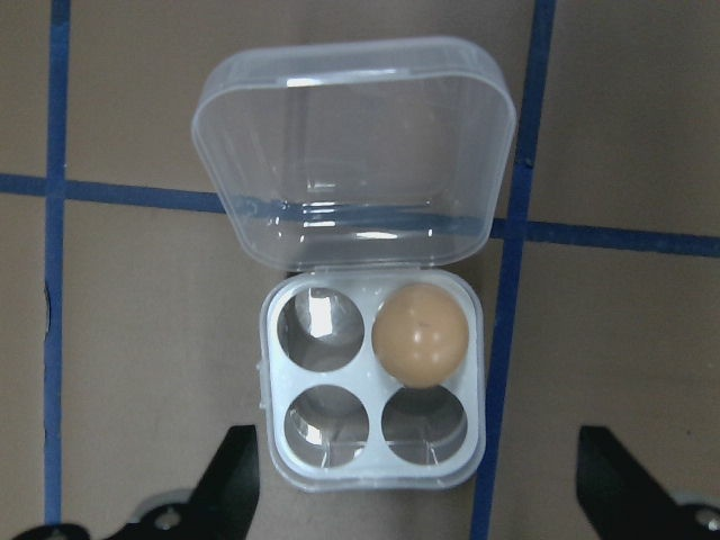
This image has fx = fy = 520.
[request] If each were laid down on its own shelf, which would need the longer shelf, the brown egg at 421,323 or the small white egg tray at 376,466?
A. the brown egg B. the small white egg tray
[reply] B
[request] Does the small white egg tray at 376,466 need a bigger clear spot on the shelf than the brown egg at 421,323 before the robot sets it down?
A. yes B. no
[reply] A
